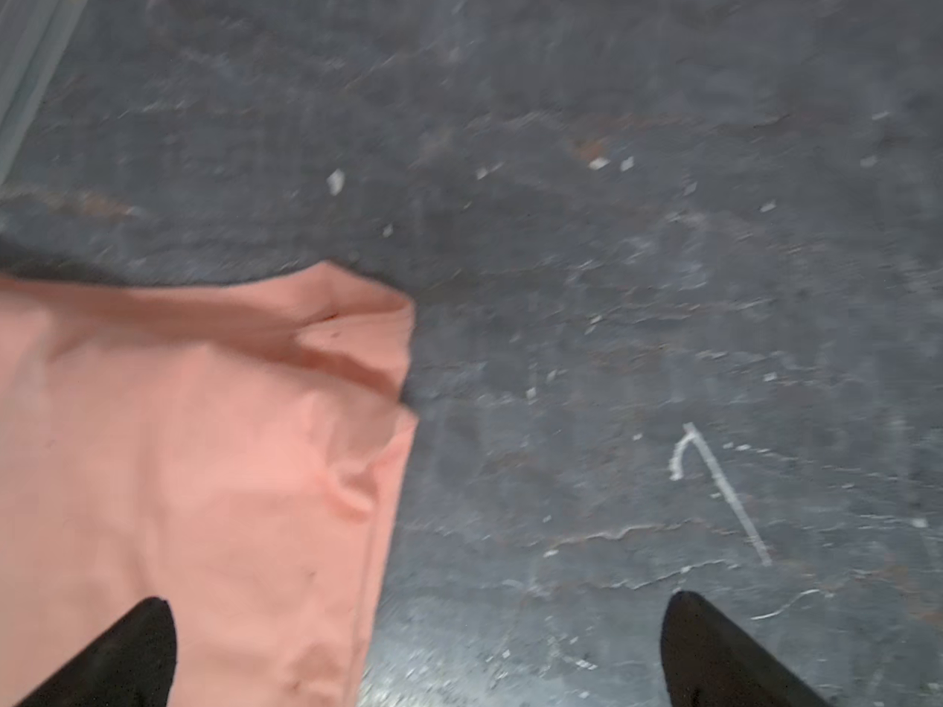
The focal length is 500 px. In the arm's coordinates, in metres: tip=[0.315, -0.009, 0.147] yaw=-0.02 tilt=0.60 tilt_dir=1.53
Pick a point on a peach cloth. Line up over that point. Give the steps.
Peach cloth: pixel (25, 453)
Spot straight below the gripper: (410, 509)
Error right in the picture ≈ -0.152 m
Error up in the picture ≈ 0.027 m
Picture right, in the arm's axes = (cos(yaw), sin(yaw)) = (cos(-0.02), sin(-0.02)) = (1.000, -0.020)
Picture up, in the arm's axes = (-sin(yaw), cos(yaw)) = (0.020, 1.000)
Move = error right × picture right + error up × picture up = -0.152 × (1.000, -0.020) + 0.027 × (0.020, 1.000) = (-0.151, 0.030) m
New position = tip + move = (0.315, -0.009) + (-0.151, 0.030) = (0.164, 0.021) m
Distance to move = √((-0.151)² + 0.030²) = 0.154 m
Lined up before moving (within 0.02 m)? 0.154 ≥ 0.02, so no
